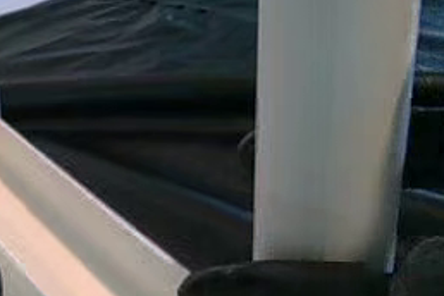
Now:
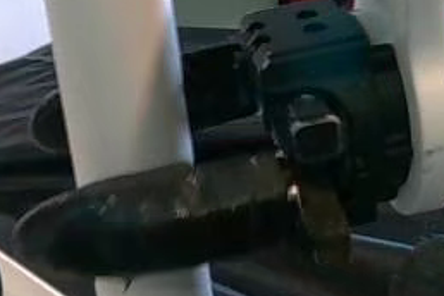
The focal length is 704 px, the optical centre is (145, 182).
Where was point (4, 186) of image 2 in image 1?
[90, 133]
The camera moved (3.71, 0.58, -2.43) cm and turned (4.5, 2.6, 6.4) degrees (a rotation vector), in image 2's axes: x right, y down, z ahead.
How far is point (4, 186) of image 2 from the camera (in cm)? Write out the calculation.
In image 1: (90, 133)
Lens distortion: small
Corrected for the turn = (90, 133) rotated by (-4.5, -2.6, -6.4) degrees = (56, 196)
Shift in x = 56 - 4 = 52 px
Pixels from centre = 56 - 145 = -89 px
Depth = (focal length * move right - pixels from centre * move ahead) / shift = (704 * 3.71 - (-89) * (-2.43)) / 52 = (2611.84 - 216.27) / 52 = 2395.57 / 52 = 46.1 cm
